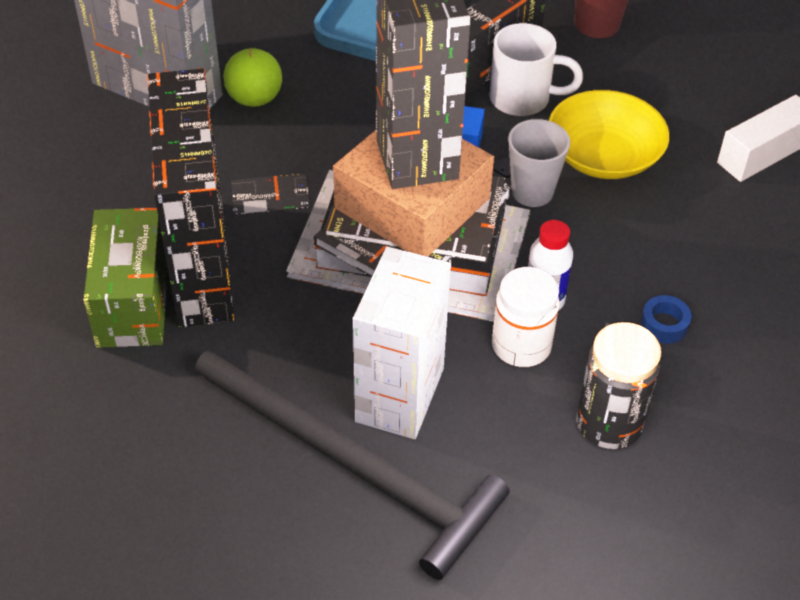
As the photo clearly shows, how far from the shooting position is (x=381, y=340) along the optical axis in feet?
3.862

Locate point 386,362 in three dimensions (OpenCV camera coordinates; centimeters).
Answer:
(-1.2, 5.7, 120.0)

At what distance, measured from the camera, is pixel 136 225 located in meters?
1.351

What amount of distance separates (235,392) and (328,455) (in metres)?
0.116

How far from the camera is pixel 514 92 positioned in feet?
5.099

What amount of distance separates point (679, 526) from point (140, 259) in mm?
589

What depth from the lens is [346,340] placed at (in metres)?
1.358

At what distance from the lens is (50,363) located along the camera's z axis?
1333 millimetres

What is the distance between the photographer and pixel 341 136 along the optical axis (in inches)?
61.15

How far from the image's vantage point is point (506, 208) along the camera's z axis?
1.467 metres

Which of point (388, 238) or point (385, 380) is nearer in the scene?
point (385, 380)

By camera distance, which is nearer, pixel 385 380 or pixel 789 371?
pixel 385 380

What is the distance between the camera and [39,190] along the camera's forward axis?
4.886 feet

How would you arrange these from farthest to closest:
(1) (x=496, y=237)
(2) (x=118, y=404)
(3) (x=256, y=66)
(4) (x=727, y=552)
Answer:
(3) (x=256, y=66), (1) (x=496, y=237), (2) (x=118, y=404), (4) (x=727, y=552)

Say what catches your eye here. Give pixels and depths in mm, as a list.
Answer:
- block (762, 140): 1486 mm
- bowl (611, 133): 1557 mm

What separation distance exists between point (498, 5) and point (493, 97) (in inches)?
4.32

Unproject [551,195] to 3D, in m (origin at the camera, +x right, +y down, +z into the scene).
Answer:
(0.171, -0.118, 1.481)

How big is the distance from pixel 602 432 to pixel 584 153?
411 millimetres
